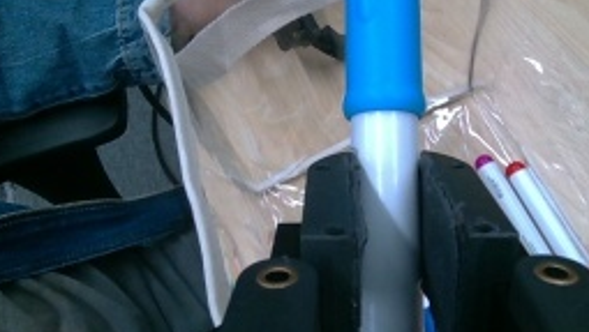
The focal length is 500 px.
Q1. At what distance from the camera does the point at <93, 326> appear in inches? Format: JSON
A1. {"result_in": 14.0}

Q2. What's the camera depth reading for the point at <58, 88> in inches? Format: JSON
A2. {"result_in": 17.4}

Q3. How much distance separates the camera from the point at <165, 79> in inches? Format: JSON
A3. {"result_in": 7.7}

Q4. The point at <123, 58> vs the point at <525, 266>, which is nearer the lens? Format: JSON
A4. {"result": "point at <525, 266>"}

Q5. How far apart, point to point, are the point at <123, 58> and the point at <58, 88> in inches? Format: JSON
A5. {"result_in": 2.6}

